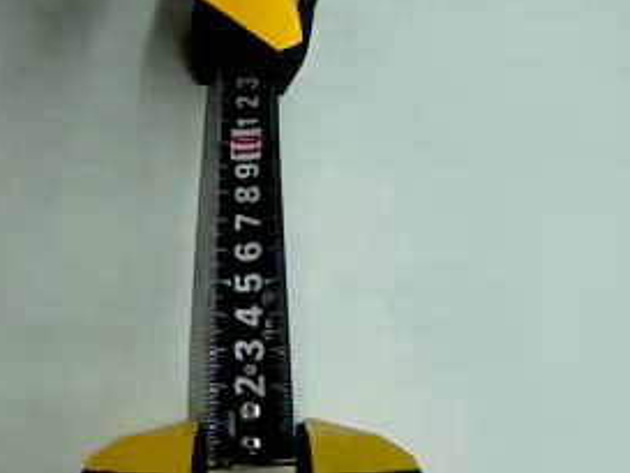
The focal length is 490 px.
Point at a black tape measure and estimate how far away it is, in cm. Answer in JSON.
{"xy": [250, 363], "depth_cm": 11.7}
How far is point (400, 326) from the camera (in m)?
0.150
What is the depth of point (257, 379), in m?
0.115
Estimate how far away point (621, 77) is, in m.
0.258
